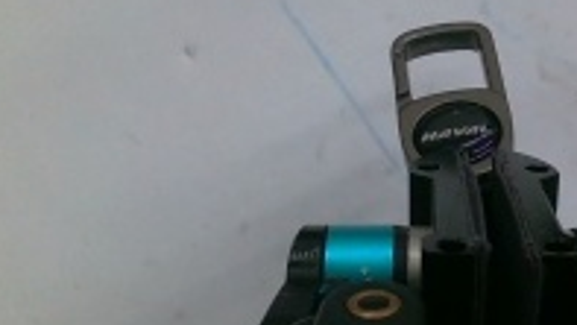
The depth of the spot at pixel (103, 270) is 17.7 centimetres.
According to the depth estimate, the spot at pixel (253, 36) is 20.2 centimetres from the camera.
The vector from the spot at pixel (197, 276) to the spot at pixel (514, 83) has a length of 10.5 centimetres.
